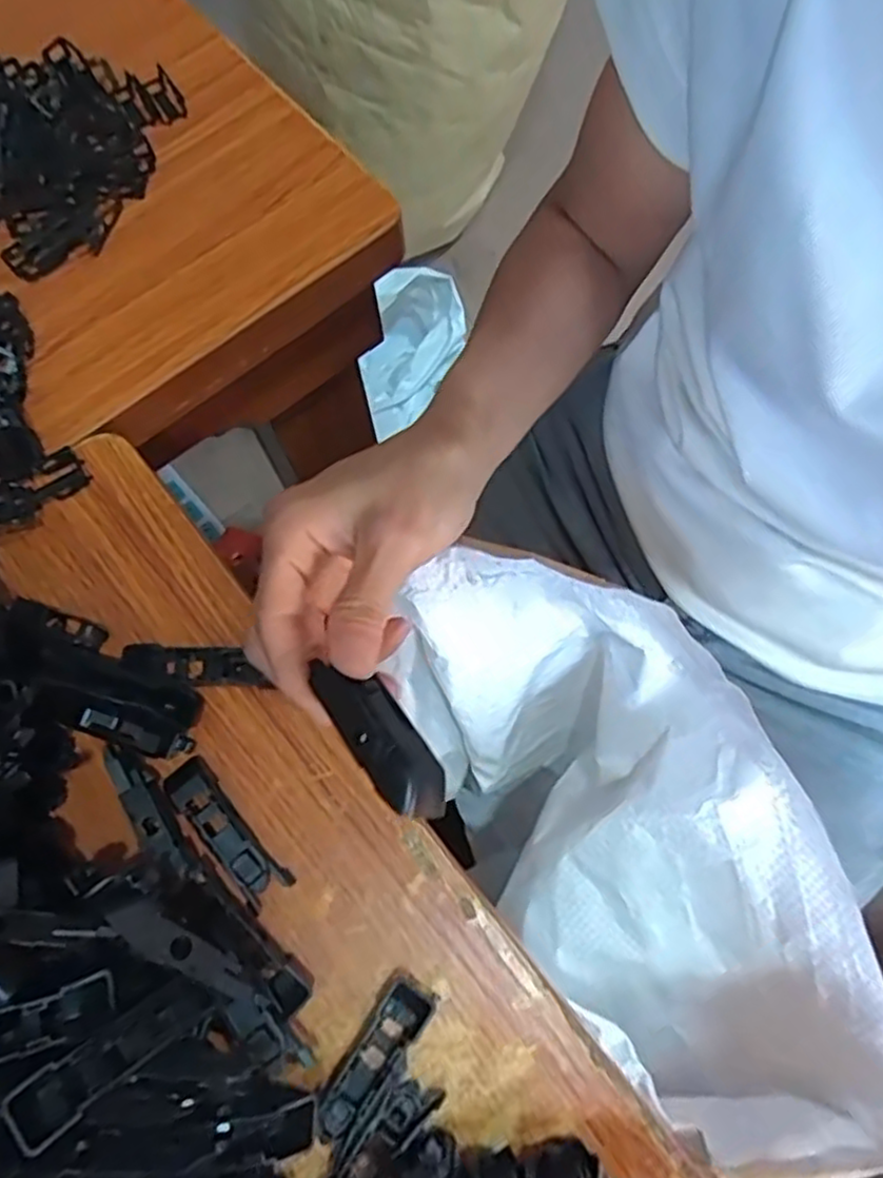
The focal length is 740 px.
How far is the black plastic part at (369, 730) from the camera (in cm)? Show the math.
Edge pixels: (320, 661), (429, 820)
Actual span: about 6.2 cm
Apparent span = sqrt((429 - 320)^2 + (820 - 661)^2) = 193 px
Depth = focal length * actual span / apparent span = 740 * 6.2 / 193 = 23.8 cm
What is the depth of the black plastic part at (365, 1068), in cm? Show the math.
Edge pixels: (418, 983), (320, 1139)
Actual span: about 7.0 cm
Apparent span = sqrt((418 - 320)^2 + (1139 - 983)^2) = 184 px
Depth = focal length * actual span / apparent span = 740 * 7.0 / 184 = 28.2 cm
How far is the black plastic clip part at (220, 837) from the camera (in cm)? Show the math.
Edge pixels: (187, 759), (285, 886)
Actual span: about 6.6 cm
Apparent span = sqrt((285 - 187)^2 + (886 - 759)^2) = 160 px
Depth = focal length * actual span / apparent span = 740 * 6.6 / 160 = 30.5 cm
